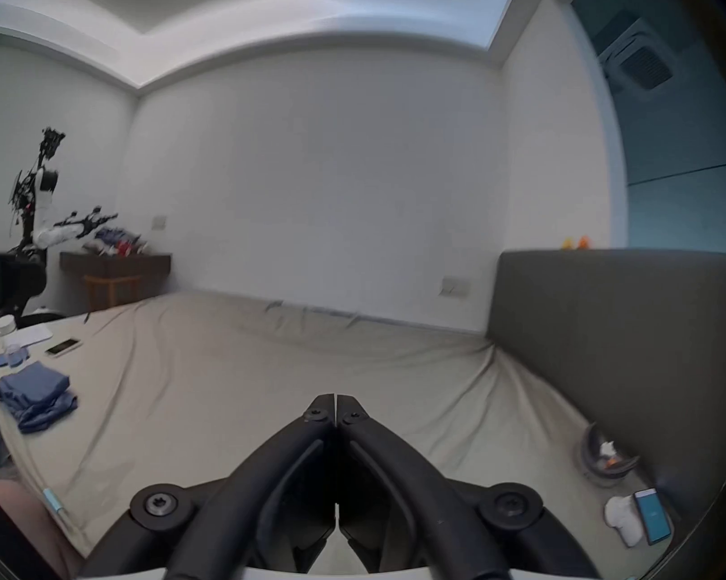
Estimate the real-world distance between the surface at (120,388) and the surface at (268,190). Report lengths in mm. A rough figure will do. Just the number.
1404
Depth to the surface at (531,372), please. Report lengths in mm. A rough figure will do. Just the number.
865
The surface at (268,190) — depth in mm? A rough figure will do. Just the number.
1484
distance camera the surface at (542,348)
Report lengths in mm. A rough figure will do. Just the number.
826
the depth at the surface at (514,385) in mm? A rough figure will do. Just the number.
921
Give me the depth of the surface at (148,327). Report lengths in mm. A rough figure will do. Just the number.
813
